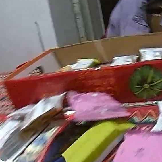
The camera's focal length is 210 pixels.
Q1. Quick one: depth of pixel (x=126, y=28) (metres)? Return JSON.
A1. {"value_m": 1.19}

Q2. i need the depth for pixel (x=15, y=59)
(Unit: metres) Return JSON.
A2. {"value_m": 3.27}

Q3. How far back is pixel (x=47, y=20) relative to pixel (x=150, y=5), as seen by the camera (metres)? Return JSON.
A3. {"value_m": 1.72}

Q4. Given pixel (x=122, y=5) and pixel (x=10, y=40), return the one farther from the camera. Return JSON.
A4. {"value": "pixel (x=10, y=40)"}

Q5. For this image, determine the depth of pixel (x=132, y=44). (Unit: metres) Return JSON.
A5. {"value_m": 0.53}

